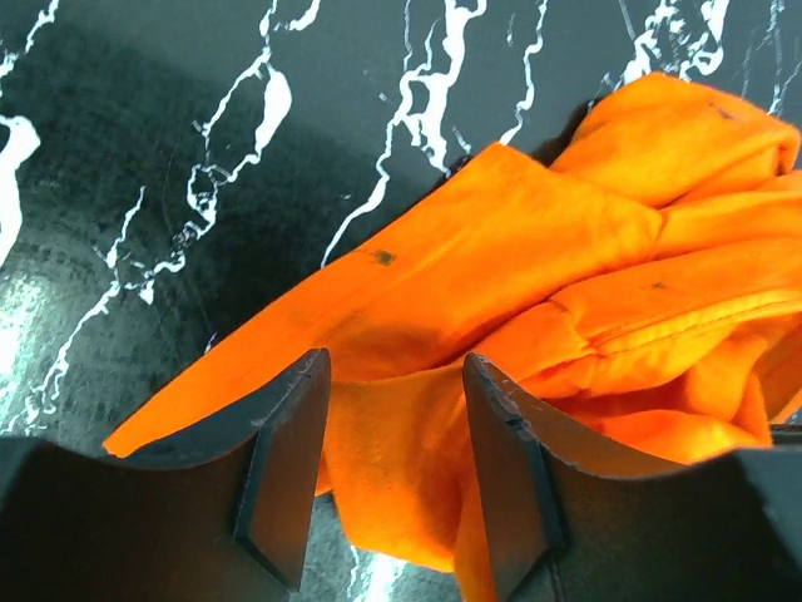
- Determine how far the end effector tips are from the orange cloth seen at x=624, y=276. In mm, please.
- About 84 mm.
